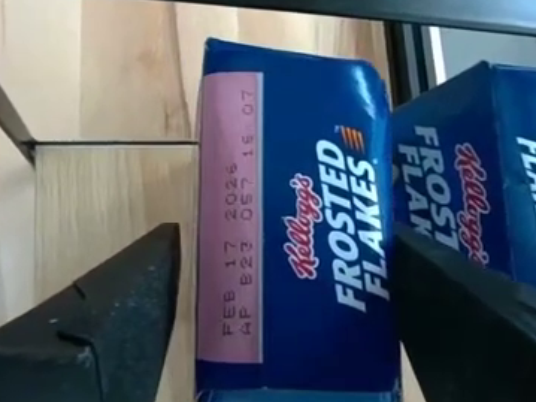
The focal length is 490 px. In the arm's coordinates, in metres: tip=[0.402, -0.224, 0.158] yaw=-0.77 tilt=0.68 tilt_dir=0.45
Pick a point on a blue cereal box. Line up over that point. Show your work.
Blue cereal box: at (297, 342)
Spot straight below the gripper: (291, 252)
Offset right in the image ≈ -0.006 m
Offset up in the image ≈ -0.018 m
Image right, in the arm's axes = (cos(yaw), sin(yaw)) = (cos(-0.77), sin(-0.77)) = (0.718, -0.696)
Image up, in the arm's axes = (-sin(yaw), cos(yaw)) = (0.696, 0.718)
Move = offset right * image right + offset up * image up = -0.006 * (0.718, -0.696) + (-0.018) * (0.696, 0.718) = (-0.017, -0.009) m
New position = tip + move = (0.402, -0.224) + (-0.017, -0.009) = (0.385, -0.233) m
Distance to move = sqrt((-0.017)^2 + (-0.009)^2) = 0.019 m
Already lined up (within 0.02 m)? 0.019 < 0.02, so yes
